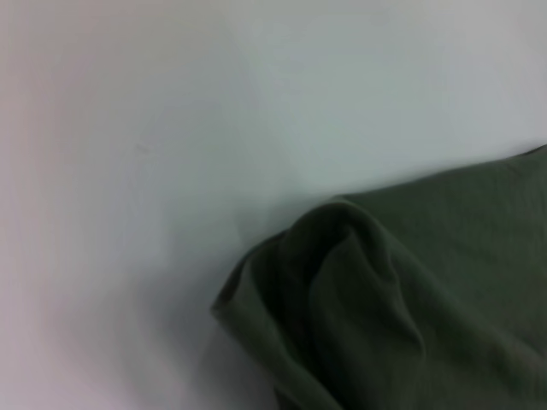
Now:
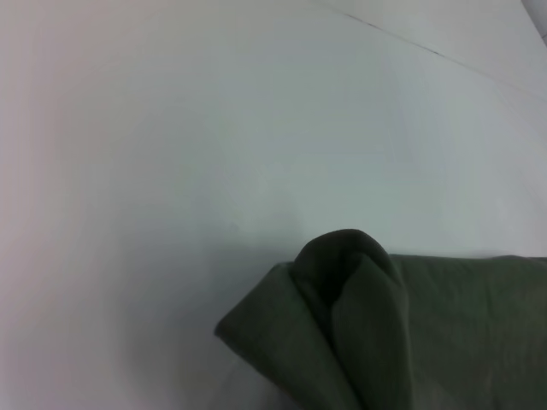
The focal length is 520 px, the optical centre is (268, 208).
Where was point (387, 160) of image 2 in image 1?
[356, 41]
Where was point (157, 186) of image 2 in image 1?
[12, 107]
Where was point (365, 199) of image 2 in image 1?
[328, 95]
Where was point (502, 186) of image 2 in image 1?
[503, 61]
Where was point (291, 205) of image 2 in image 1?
[224, 113]
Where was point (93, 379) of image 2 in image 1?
out of view
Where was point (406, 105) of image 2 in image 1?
out of view
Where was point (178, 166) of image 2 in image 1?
[45, 76]
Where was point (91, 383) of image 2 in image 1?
out of view
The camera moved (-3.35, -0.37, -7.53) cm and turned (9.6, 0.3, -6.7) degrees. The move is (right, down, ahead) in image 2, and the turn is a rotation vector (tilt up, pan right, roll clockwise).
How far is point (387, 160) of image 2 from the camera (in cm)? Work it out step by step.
Same point in image 1: (356, 41)
Lens distortion: small
Without the rotation = (356, 41) rotated by (-9.6, -0.3, 6.7) degrees = (363, 144)
Shift in x = 363 - 387 = -24 px
Pixels from centre = 363 - 268 = 95 px
Depth = (focal length · move right - pixels from centre · move ahead) / shift = (520 · (-3.35) - 95 · (-7.53)) / (-24) = (-1742 - (-715.35)) / (-24) = -1026.65 / (-24) = 42.8 cm
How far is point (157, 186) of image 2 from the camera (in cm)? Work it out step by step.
Same point in image 1: (12, 107)
Lens distortion: small
Without the rotation = (12, 107) rotated by (-9.6, -0.3, 6.7) degrees = (23, 166)
Shift in x = 23 - 157 = -134 px
Pixels from centre = 23 - 268 = -245 px
Depth = (focal length · move right - pixels from centre · move ahead) / shift = (520 · (-3.35) - (-245) · (-7.53)) / (-134) = (-1742 - 1844.85) / (-134) = -3586.85 / (-134) = 26.8 cm
